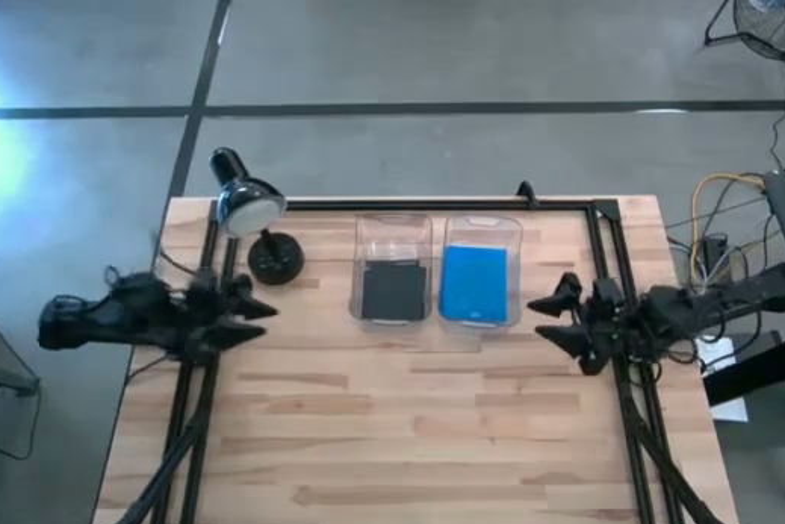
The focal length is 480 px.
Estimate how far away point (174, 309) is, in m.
0.784
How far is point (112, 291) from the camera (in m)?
0.726
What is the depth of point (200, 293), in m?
0.748
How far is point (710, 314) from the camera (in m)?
0.793
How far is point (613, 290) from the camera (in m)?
0.738
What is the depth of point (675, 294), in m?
0.727
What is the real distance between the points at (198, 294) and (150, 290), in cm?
6.8
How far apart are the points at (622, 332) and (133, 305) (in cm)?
75.7
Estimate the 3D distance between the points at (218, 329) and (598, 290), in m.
0.591
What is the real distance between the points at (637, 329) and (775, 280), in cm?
24.7
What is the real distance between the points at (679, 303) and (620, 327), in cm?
9.4
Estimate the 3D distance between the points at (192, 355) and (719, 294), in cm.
85.2
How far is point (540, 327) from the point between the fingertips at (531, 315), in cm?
3.3
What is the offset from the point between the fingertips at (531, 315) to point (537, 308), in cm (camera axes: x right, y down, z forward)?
1.7, -1.0, 2.6
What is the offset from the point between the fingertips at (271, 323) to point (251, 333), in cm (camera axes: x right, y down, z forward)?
-2.5, 1.4, -2.4
